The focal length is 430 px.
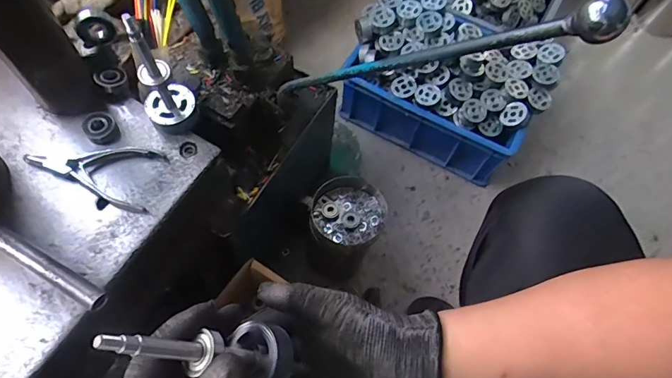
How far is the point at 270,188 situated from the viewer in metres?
0.872

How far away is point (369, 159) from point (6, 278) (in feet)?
2.424

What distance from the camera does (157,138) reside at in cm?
48.8

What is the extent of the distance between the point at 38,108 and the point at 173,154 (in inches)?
6.36

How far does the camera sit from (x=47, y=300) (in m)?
0.395

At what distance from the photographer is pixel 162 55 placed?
56.3cm

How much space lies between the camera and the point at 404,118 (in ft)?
3.159

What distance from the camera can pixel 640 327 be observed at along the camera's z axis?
1.013 ft

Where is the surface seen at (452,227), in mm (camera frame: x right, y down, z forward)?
(262, 89, 970)

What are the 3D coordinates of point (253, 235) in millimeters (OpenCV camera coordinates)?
(-167, 96, 869)

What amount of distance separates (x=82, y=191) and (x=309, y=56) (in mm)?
927

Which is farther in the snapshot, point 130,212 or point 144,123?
point 144,123

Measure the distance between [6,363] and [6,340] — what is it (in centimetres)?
2.1

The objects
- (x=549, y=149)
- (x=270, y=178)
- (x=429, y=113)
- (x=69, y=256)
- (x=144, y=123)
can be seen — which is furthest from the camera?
(x=549, y=149)

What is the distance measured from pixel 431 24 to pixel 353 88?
203mm

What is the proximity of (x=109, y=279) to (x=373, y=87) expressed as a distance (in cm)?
67.9

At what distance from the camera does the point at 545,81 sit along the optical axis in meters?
0.913

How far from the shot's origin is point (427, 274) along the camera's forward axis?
91.1cm

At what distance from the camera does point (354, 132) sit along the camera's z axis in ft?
3.428

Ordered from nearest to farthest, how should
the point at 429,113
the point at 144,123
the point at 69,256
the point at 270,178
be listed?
the point at 69,256, the point at 144,123, the point at 270,178, the point at 429,113

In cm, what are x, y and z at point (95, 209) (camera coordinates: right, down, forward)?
(-24.7, 2.2, 44.0)

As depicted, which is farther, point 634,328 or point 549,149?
point 549,149
